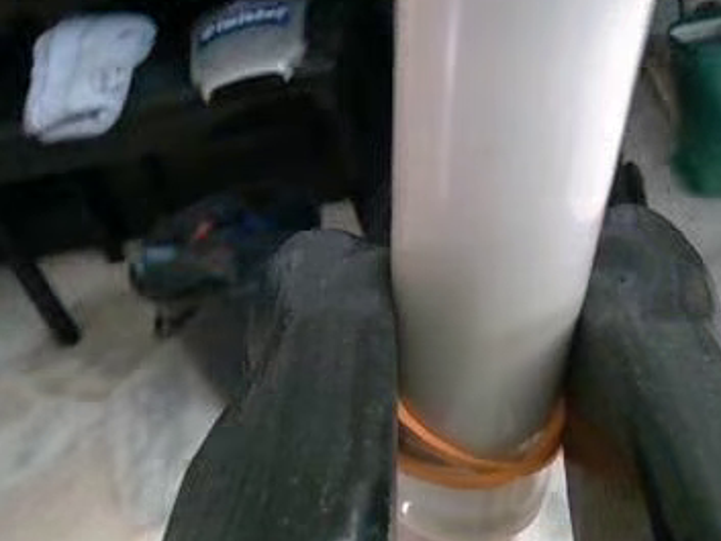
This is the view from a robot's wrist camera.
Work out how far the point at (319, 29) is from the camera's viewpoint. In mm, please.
About 1225 mm from the camera.
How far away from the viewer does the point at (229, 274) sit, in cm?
Depth: 114 cm.
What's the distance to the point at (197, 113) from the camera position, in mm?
I'd say 1186 mm.
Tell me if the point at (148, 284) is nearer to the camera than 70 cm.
Nope.
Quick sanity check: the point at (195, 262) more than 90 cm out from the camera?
Yep.
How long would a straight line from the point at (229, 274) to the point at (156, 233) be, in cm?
~19 cm
